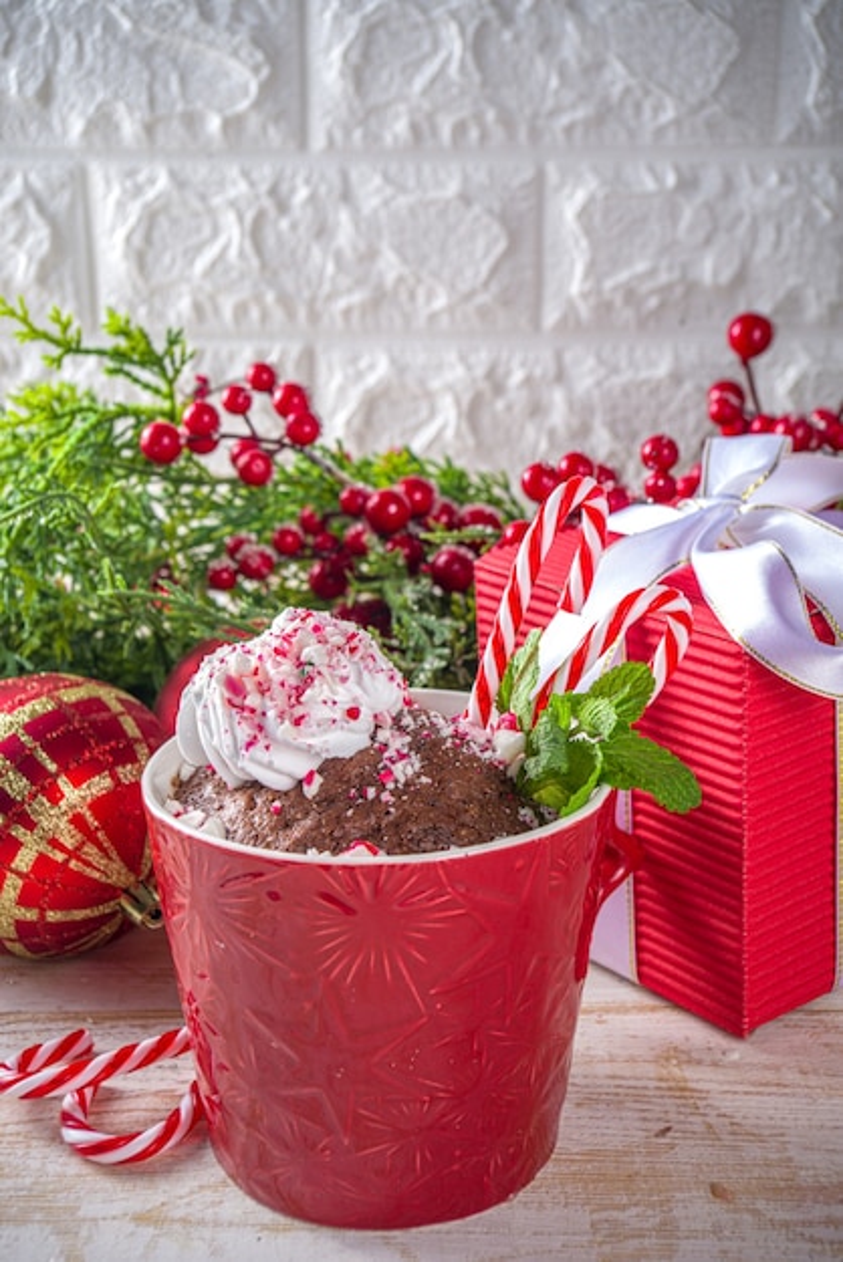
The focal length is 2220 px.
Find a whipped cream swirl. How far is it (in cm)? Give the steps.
Pixel: (289, 700)
Opposite edges: (178, 740), (390, 664)
Size in the image = √((390 − 178)² + (740 − 664)²) = 225 px
Real size ≈ 5.1 cm
Distance = focal length × real size ÷ size in the image = 2220 × 5.1 ÷ 225 = 50.3 cm
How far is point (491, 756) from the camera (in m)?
0.51
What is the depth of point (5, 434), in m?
0.73
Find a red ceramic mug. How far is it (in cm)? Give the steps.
Pixel: (382, 1008)
Opposite edges: (188, 1021), (579, 992)
Size in the image = √((579 − 188)² + (1021 − 992)²) = 392 px
Real size ≈ 8.6 cm
Distance = focal length × real size ÷ size in the image = 2220 × 8.6 ÷ 392 = 48.7 cm
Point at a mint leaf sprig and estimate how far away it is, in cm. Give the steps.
Pixel: (589, 738)
Opposite edges: (501, 688), (700, 799)
Size in the image = √((700 − 501)² + (799 − 688)²) = 228 px
Real size ≈ 5.2 cm
Distance = focal length × real size ÷ size in the image = 2220 × 5.2 ÷ 228 = 50.6 cm
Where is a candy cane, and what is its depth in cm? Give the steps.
Pixel: (529, 577)
Opposite edges: (466, 714), (593, 478)
Size in the image = √((593 − 466)² + (714 − 478)²) = 268 px
Real size ≈ 6.5 cm
Distance = focal length × real size ÷ size in the image = 2220 × 6.5 ÷ 268 = 53.8 cm
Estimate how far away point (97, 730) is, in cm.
59.5
